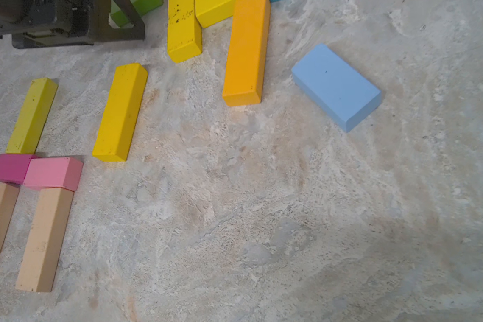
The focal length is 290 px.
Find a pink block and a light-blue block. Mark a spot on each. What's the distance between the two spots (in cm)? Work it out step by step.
Pink block: at (52, 172), depth ≈ 28.4 cm
Light-blue block: at (326, 78), depth ≈ 19.9 cm
Gap in the image plane ≈ 25.5 cm
Depth gap = 28.4 − 19.9 = 8.5 cm
Distance = √(gap in the image plane² + depth gap²) = √(25.5² + 8.5²) = 26.9 cm
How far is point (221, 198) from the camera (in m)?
0.222
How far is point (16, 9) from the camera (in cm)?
22.3
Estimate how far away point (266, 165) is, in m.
0.216
